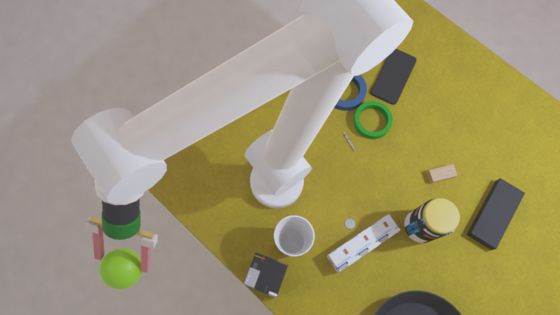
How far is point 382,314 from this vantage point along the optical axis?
3.494 feet

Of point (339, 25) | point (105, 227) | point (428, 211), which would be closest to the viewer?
point (339, 25)

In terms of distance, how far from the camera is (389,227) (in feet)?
3.610

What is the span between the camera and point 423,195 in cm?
116.5

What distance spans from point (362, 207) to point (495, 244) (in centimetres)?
32.6

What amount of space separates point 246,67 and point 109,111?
0.757 feet

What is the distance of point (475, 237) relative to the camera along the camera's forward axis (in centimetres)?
111.7

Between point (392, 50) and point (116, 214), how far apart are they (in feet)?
1.640

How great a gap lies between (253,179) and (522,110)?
29.41 inches

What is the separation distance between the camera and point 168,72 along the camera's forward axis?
2.241m

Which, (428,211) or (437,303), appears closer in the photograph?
(428,211)

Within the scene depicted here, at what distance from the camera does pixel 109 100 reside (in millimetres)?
2191

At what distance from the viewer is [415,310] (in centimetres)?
107.8

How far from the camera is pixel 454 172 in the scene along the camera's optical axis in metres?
1.161

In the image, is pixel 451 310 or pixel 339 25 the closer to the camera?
pixel 339 25

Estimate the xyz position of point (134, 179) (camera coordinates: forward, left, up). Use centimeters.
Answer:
(68.1, 21.5, -3.2)

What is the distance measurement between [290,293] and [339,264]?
0.444 feet

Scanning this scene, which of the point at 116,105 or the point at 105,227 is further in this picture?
the point at 116,105

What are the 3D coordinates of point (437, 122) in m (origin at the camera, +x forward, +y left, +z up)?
(1.226, -0.418, 0.094)

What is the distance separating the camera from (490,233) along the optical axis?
43.75 inches

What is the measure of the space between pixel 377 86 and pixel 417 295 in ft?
1.786

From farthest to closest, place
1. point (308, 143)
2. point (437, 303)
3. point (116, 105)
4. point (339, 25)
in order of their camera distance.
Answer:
point (116, 105)
point (437, 303)
point (308, 143)
point (339, 25)

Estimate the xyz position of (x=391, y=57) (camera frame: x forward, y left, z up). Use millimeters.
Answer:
(1271, -308, 275)
